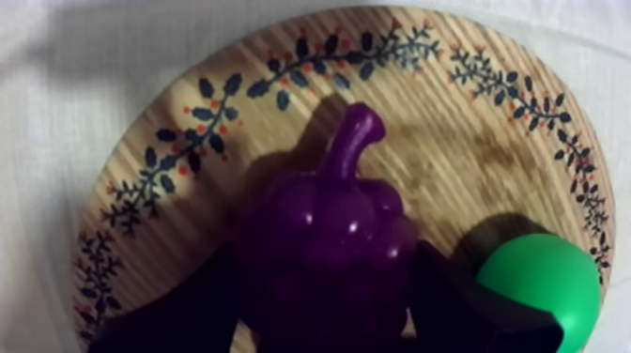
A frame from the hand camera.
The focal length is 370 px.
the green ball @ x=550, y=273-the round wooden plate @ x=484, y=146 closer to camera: green ball
